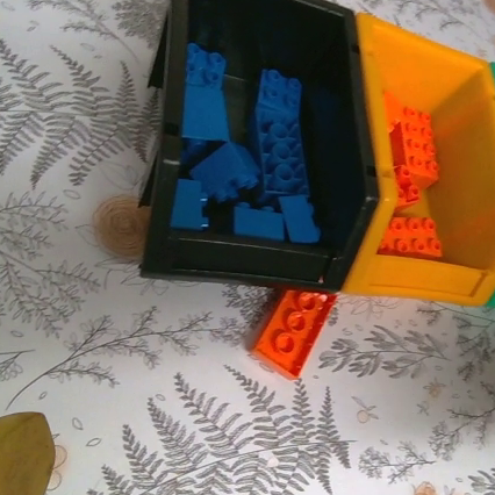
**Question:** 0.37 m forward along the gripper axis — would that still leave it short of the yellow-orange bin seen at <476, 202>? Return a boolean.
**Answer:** False

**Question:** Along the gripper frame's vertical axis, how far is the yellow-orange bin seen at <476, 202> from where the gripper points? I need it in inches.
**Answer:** down by 1.2

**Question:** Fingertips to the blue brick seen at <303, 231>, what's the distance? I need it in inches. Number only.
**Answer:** 7.6

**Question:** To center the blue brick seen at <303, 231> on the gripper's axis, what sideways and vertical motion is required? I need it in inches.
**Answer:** right by 0.8, down by 1.2

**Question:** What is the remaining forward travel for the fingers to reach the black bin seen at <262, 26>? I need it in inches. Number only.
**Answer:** 10.3

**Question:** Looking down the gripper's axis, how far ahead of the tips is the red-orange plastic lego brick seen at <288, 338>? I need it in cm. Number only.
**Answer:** 16.0

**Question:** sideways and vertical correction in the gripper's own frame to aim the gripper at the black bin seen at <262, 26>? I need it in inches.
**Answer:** left by 0.3, up by 3.3

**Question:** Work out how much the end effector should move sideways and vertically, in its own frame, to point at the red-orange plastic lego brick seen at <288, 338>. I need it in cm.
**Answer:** right by 1.0, down by 9.0

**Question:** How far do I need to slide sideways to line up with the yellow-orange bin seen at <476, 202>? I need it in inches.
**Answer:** right by 5.9

